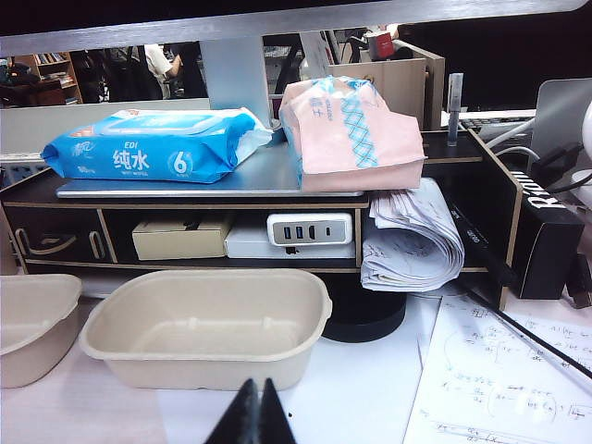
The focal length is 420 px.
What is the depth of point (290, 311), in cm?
37.7
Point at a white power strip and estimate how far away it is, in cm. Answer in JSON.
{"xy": [309, 228], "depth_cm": 38.0}
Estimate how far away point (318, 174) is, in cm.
33.5
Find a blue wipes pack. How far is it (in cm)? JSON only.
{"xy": [154, 144], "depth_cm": 39.4}
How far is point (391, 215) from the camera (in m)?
0.333
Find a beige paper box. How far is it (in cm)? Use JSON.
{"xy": [207, 337], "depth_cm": 37.6}
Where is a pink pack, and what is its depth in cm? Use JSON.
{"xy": [357, 129], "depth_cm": 35.0}
